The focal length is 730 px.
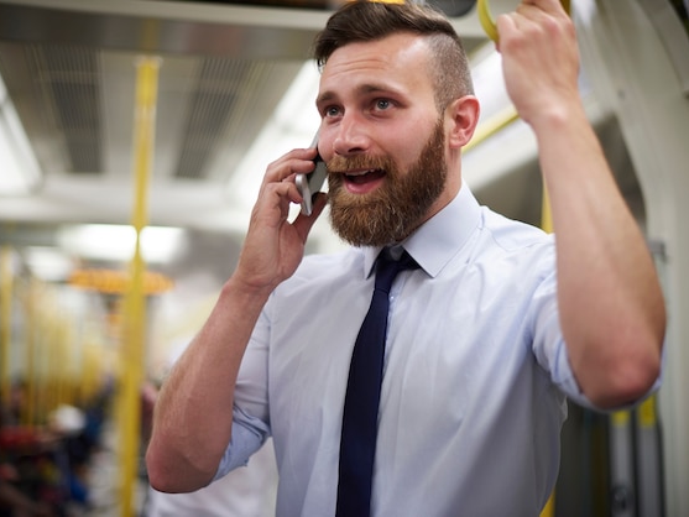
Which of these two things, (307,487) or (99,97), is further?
(99,97)

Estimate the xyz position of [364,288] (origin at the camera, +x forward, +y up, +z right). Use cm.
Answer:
(151, -6, 4)

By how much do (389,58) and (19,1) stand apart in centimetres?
143

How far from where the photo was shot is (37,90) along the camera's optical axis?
472 centimetres

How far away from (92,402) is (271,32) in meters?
20.6

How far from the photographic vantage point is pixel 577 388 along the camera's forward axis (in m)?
1.01

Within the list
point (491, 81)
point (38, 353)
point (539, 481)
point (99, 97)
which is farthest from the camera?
point (38, 353)

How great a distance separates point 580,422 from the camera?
3240 mm

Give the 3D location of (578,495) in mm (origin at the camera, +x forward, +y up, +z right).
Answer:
(3178, -1043, 1030)

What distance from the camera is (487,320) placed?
1.28 m

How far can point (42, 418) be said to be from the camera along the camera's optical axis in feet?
45.5

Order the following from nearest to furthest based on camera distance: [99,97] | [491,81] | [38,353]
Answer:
1. [491,81]
2. [99,97]
3. [38,353]

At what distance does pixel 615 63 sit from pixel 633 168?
41 centimetres

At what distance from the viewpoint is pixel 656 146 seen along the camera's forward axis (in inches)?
104

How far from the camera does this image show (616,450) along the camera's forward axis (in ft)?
9.84

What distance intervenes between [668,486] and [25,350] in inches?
497

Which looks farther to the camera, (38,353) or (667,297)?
(38,353)

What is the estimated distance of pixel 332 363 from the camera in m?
1.42

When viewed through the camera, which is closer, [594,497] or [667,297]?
[667,297]

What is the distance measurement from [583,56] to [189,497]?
2351mm

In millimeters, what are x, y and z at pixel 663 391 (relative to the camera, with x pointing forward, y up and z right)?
(2773, -512, 1230)

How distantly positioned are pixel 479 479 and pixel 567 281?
0.49 metres

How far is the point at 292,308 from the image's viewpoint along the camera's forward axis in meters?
1.56
